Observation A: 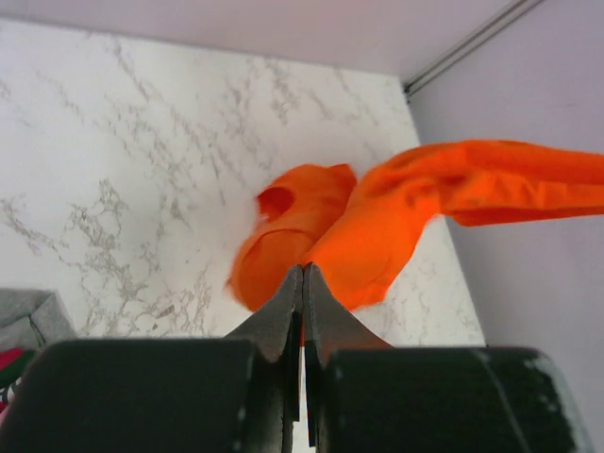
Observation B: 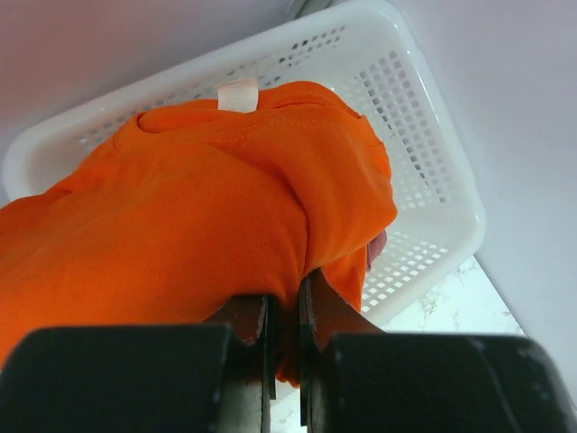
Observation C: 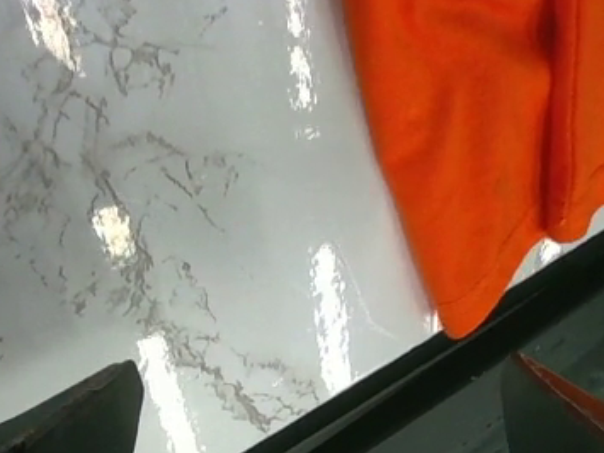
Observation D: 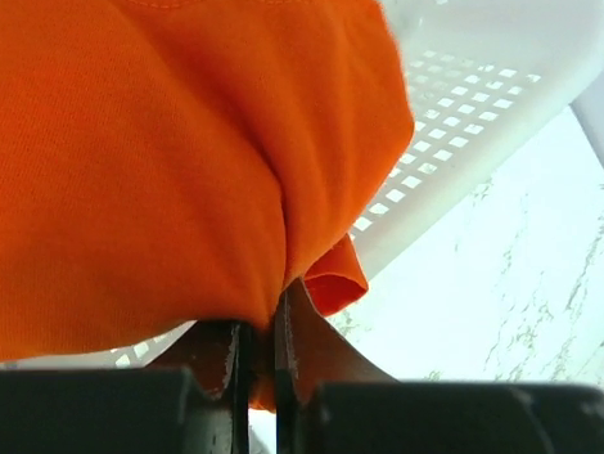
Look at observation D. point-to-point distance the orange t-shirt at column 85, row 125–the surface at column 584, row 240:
45.5 cm.
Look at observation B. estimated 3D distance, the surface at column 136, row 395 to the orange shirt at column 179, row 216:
8.7 cm.
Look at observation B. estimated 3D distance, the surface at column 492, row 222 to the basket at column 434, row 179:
10.4 cm.
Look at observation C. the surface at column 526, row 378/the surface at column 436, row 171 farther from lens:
The surface at column 436, row 171.
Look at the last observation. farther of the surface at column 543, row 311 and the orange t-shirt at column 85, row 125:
The surface at column 543, row 311.
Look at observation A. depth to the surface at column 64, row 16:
48.0 cm.
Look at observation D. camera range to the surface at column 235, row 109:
10.6 cm.
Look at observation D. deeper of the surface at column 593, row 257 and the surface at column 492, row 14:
The surface at column 593, row 257.
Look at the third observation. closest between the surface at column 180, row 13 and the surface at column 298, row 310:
The surface at column 180, row 13.
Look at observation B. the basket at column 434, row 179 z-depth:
37.4 cm.
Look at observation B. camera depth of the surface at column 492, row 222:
41.3 cm.
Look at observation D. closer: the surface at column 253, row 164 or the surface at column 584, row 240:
The surface at column 253, row 164.
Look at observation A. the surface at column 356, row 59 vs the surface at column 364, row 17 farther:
The surface at column 356, row 59.
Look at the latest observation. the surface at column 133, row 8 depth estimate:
10.0 cm.
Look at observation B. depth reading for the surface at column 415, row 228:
39.9 cm.
